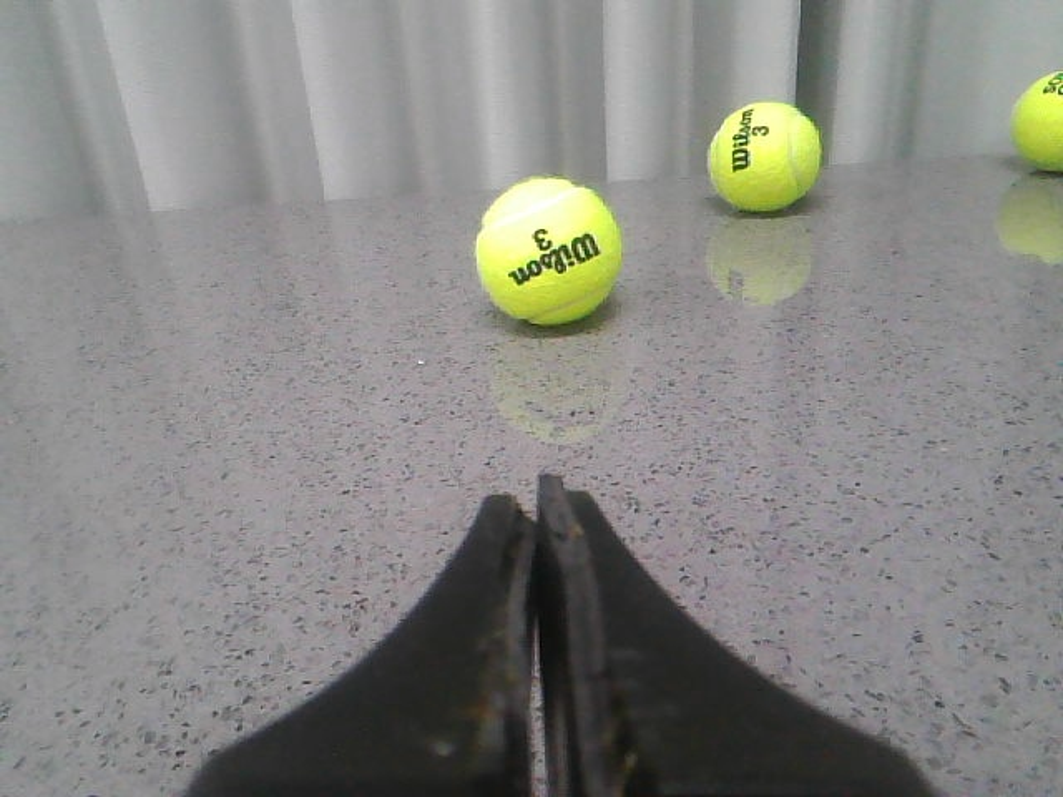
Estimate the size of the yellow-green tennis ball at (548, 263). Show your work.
Real size: about 6.4 cm
Opposite edges: (548, 178), (548, 324)
Apparent size = 324 - 178 = 146 px
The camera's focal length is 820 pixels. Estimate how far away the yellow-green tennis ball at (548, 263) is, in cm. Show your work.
Depth = focal length * real size / apparent size = 820 * 6.4 / 146 = 35.9 cm
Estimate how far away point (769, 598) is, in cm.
21.1
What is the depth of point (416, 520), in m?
0.250
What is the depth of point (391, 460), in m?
0.283
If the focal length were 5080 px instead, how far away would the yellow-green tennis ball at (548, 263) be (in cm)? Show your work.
Depth = focal length * real size / apparent size = 5080 * 6.4 / 146 = 222.7 cm
